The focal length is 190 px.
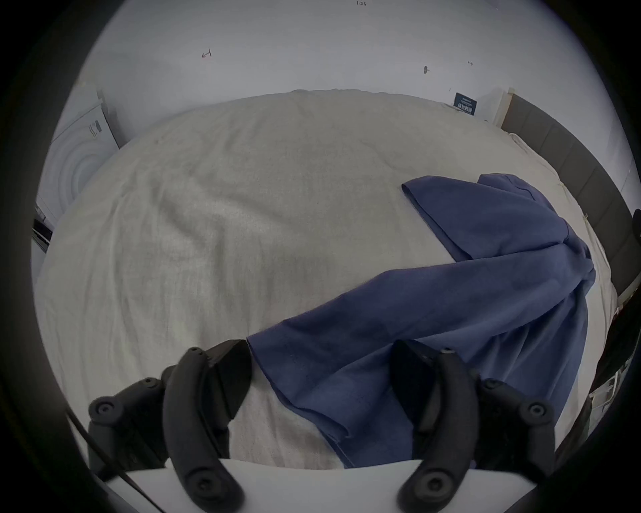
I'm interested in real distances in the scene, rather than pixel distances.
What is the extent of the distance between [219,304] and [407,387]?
0.408ft

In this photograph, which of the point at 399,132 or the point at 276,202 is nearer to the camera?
the point at 276,202

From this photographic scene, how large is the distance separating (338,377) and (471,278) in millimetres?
129

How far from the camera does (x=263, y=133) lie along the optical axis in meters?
0.25

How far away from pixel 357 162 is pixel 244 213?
0.453 ft

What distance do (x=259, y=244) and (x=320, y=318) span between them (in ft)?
0.23

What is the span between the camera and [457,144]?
0.28 metres

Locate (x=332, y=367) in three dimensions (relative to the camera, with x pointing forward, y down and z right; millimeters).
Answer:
(103, 66, 7)

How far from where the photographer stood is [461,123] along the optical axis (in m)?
0.42

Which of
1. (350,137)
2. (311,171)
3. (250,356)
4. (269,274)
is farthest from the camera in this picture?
(350,137)

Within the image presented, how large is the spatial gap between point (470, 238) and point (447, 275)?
5.2cm

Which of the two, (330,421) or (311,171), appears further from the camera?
(311,171)

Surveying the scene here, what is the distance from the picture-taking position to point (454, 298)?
11.9 cm

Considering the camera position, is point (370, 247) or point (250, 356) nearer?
point (250, 356)

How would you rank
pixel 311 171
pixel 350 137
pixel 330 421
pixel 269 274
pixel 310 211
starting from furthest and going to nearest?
pixel 350 137, pixel 311 171, pixel 310 211, pixel 269 274, pixel 330 421

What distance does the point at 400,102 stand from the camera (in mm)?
473

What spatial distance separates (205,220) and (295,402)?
0.16 metres

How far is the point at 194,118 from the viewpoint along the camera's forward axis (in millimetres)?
399

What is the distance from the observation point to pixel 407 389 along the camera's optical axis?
0.08m

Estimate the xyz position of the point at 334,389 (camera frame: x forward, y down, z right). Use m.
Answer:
(0.091, 0.075, 0.008)

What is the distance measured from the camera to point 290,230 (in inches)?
5.75

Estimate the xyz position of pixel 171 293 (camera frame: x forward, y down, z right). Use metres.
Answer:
(0.115, 0.027, -0.115)

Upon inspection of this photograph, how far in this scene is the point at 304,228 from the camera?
0.483 ft
